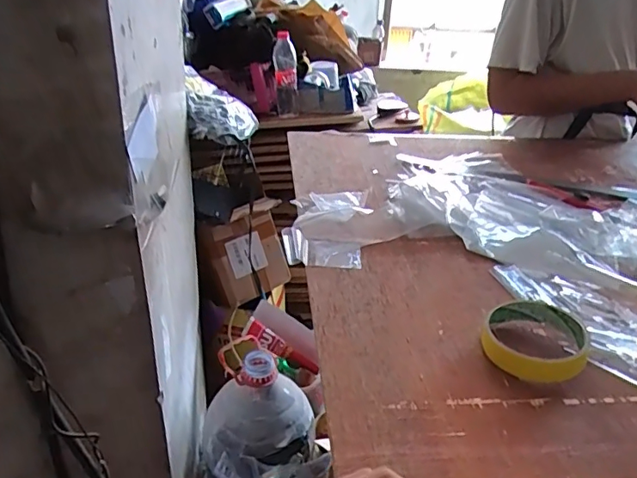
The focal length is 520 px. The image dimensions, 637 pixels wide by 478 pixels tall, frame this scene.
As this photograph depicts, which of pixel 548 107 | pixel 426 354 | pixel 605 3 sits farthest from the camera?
pixel 548 107

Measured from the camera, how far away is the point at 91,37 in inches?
22.91

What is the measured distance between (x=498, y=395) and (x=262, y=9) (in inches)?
54.45

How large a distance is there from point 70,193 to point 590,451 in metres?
0.64

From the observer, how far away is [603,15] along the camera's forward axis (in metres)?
0.93

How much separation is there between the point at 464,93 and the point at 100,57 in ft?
6.37

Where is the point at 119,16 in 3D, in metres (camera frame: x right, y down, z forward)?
(-0.243, -0.271, 0.639)

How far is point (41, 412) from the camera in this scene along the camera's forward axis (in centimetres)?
83.8

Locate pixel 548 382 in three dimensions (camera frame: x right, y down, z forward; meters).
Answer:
(0.183, 0.113, 0.406)

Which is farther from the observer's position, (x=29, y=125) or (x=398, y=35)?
(x=398, y=35)

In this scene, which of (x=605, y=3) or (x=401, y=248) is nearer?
(x=401, y=248)

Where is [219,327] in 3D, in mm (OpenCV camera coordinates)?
(-259, 234, 1370)

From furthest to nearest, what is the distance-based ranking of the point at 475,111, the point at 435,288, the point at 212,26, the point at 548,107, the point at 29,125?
the point at 475,111, the point at 212,26, the point at 548,107, the point at 29,125, the point at 435,288

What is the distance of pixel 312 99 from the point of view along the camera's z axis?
1.44 m

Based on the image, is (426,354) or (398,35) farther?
(398,35)

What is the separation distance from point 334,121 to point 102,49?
3.019 feet

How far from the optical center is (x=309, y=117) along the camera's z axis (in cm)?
147.2

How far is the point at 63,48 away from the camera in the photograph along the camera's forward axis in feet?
2.00

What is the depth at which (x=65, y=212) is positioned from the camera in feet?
2.25

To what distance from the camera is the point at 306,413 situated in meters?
1.11

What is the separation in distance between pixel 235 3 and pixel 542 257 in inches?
47.61

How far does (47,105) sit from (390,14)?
1880 mm

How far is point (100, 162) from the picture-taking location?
66.2 cm
